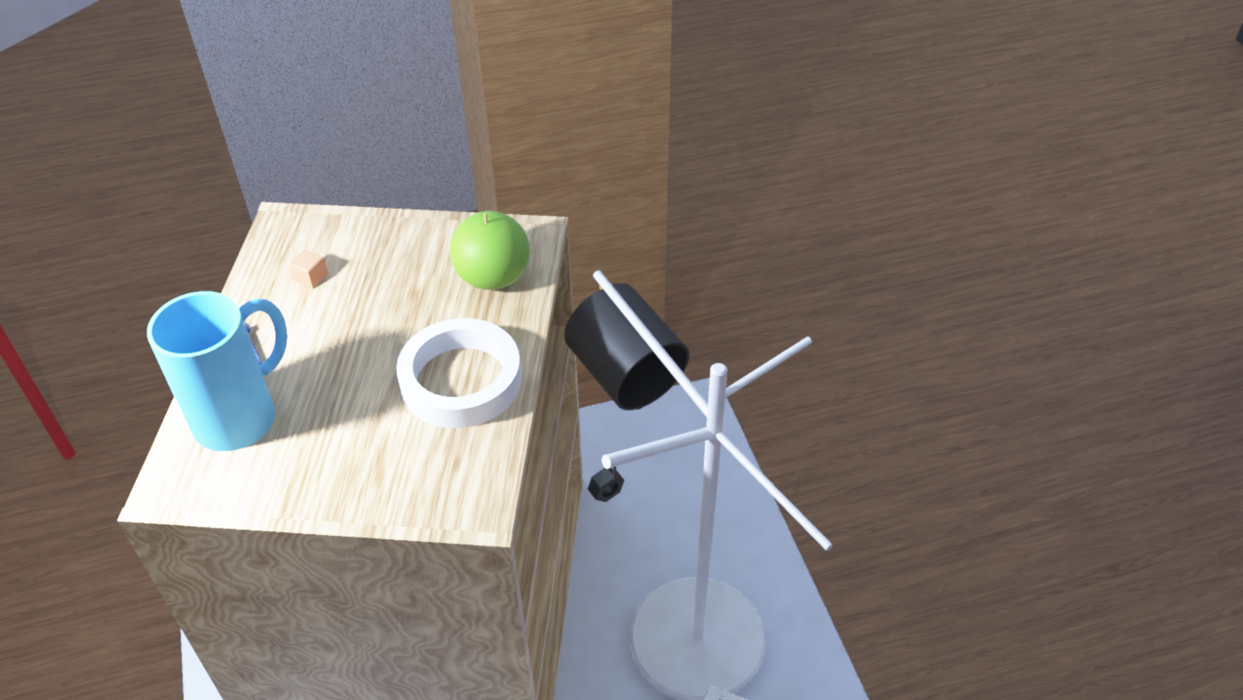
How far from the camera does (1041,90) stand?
3374mm

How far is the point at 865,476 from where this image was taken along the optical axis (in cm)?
244.4

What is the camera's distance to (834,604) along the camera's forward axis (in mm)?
2240

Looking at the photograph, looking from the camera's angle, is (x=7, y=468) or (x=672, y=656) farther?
(x=7, y=468)

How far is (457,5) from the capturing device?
212.2 cm

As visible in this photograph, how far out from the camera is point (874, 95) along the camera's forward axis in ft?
11.037

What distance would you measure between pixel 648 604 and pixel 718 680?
0.386ft

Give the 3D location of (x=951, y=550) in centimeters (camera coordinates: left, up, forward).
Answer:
(-66.3, -40.3, 231.9)

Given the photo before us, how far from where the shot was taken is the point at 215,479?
907 mm

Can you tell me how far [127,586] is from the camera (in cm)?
228.2

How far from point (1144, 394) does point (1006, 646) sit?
762 millimetres

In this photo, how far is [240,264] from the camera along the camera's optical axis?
107.3 cm

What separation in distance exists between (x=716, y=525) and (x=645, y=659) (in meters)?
0.202

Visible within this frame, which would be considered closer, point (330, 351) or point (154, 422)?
point (330, 351)

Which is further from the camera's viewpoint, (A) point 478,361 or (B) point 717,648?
(B) point 717,648

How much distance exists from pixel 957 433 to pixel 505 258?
5.744 ft

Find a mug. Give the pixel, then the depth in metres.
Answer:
(219, 373), 0.864 metres

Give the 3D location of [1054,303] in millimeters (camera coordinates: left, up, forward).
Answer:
(-1045, 113, 2785)
